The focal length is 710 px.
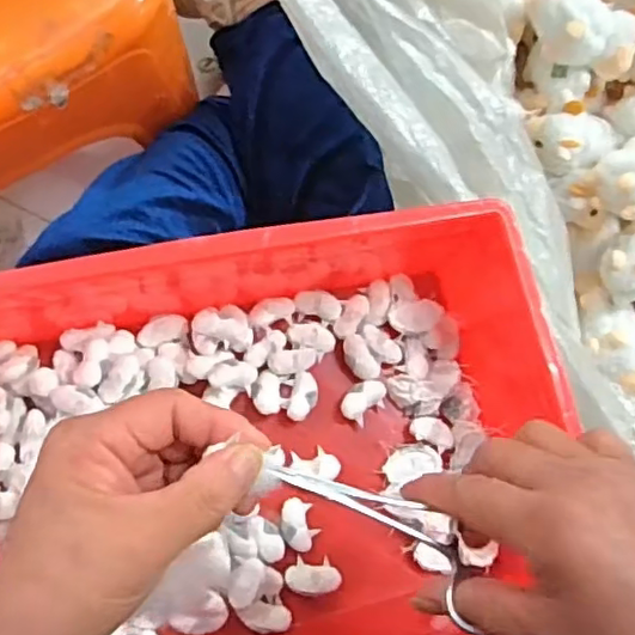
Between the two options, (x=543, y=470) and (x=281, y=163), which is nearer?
(x=543, y=470)

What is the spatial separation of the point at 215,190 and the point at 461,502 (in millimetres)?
391

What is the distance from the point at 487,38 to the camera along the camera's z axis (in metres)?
0.690

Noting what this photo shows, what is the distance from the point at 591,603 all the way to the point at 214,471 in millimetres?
146

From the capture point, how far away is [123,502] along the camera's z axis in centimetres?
25.6

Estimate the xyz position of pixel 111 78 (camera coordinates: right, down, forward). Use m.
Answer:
(-0.156, -0.181, 0.535)

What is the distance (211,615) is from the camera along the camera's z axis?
0.410 meters

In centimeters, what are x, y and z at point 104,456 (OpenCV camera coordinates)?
(-8.2, 5.4, 26.9)

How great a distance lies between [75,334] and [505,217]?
10.74 inches

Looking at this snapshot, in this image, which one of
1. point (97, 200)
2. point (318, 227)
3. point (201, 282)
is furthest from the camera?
point (97, 200)

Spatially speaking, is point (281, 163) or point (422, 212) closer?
point (422, 212)

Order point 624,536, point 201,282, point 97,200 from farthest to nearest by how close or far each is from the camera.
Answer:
point 97,200 > point 201,282 > point 624,536

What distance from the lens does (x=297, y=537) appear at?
1.442ft

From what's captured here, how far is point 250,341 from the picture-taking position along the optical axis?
0.466 metres

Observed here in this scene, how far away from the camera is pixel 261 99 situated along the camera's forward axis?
652 millimetres

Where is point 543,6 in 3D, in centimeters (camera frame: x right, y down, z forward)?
(22.3, -30.7, 71.2)

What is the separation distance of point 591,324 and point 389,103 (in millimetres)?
382

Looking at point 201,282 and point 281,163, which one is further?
point 281,163

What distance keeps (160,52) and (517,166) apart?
318mm

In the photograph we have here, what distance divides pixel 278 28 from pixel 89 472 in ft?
1.705

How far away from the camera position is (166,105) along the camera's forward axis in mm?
634

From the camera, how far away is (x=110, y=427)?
0.899 feet

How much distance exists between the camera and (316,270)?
1.592 ft
